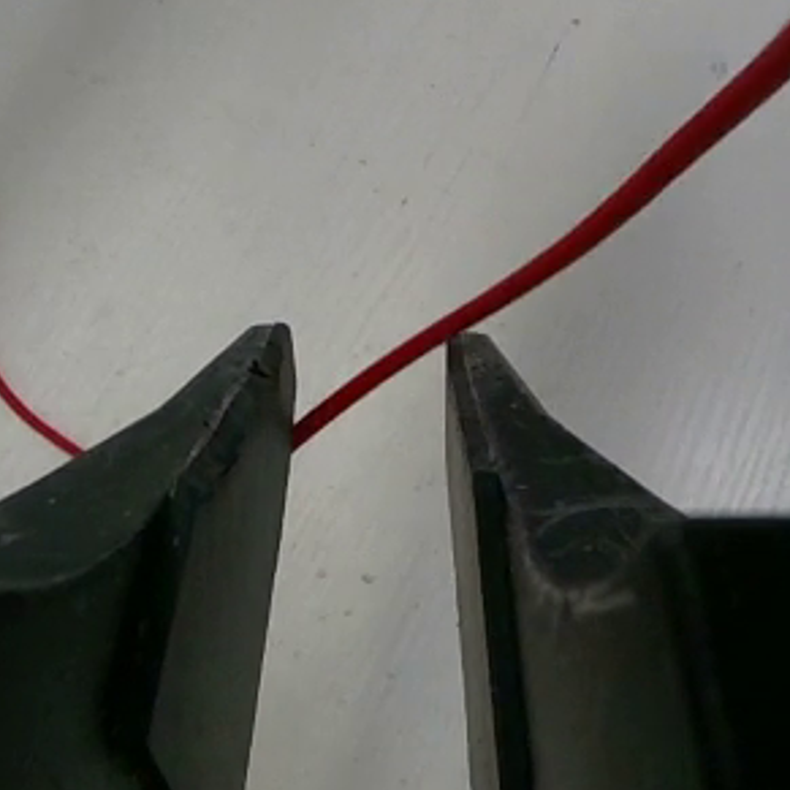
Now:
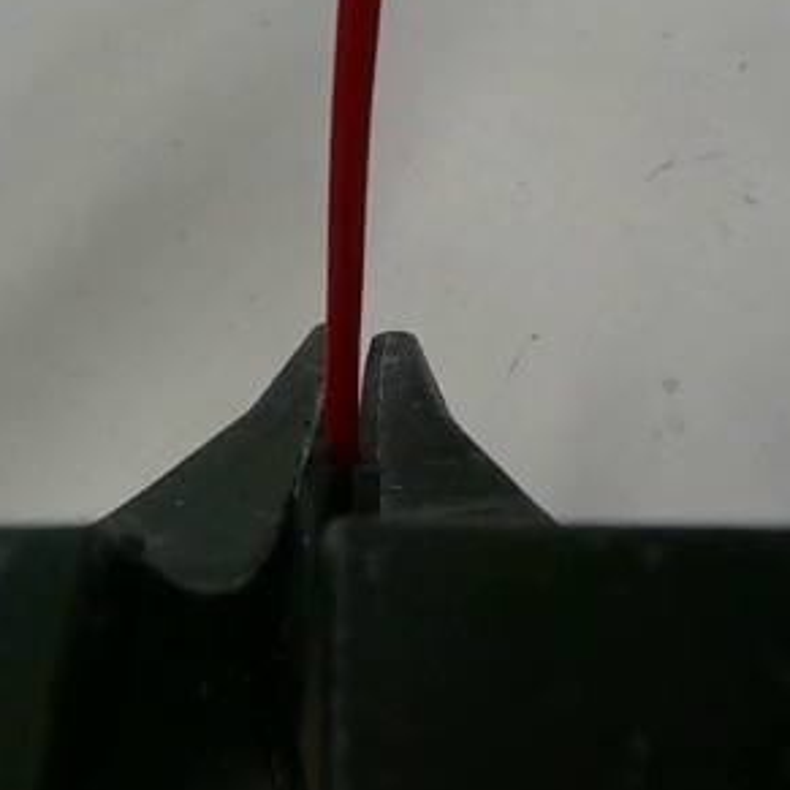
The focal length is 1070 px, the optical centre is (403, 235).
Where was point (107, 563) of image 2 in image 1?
on the gripper
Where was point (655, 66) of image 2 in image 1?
out of view
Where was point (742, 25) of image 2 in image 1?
out of view
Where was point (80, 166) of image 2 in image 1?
out of view
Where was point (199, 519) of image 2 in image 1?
on the gripper
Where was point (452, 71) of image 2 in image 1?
out of view
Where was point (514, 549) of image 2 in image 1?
on the gripper
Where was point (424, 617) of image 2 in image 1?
on the gripper
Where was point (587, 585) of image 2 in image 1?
on the gripper
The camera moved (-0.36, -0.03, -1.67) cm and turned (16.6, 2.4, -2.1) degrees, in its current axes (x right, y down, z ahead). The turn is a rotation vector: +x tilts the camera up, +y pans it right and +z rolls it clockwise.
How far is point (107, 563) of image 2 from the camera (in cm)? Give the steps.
Match in image 1: it moves with the camera, so can't triangulate
Depth by eye ≈ 3.9 cm
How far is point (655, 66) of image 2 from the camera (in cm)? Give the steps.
Match in image 1: out of view, so can't triangulate
Depth by eye ≈ 47.2 cm
